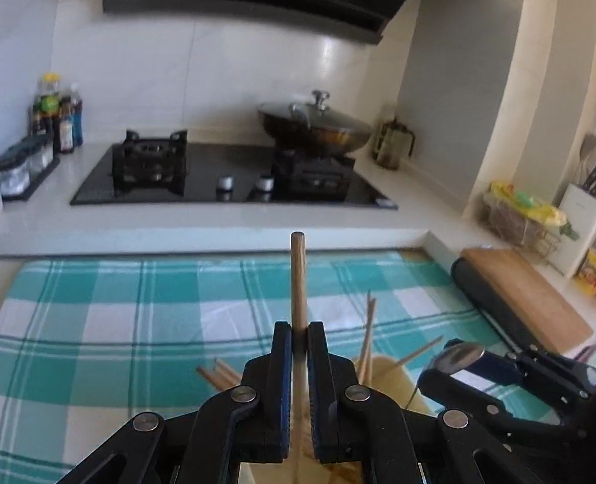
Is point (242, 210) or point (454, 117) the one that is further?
point (454, 117)

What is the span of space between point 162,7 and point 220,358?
911 millimetres

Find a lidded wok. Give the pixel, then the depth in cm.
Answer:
(317, 126), 67.1 cm

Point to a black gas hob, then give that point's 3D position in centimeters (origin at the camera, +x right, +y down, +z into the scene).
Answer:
(227, 180), at (-14.6, -12.9, 63.7)

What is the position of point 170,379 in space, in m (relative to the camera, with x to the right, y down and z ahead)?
(-0.152, 0.164, 0.330)

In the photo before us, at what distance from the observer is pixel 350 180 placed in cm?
84.1

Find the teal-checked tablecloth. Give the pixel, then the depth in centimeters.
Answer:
(105, 323), 37.1 centimeters

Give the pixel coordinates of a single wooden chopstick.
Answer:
(297, 272)

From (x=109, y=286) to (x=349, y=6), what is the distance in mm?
961

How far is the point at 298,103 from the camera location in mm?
792

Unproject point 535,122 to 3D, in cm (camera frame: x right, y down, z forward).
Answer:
(74.2, -37.9, 72.6)

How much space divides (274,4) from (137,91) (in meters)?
0.495

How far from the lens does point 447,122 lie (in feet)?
2.899

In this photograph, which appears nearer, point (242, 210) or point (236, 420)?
point (236, 420)

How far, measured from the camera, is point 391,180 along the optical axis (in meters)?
0.969

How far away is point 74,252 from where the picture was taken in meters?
0.455

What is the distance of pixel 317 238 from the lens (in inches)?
23.90

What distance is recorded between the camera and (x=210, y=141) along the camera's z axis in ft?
3.267

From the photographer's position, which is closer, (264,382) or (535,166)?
(264,382)

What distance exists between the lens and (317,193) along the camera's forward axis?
0.734 m

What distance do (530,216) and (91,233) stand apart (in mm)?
1000
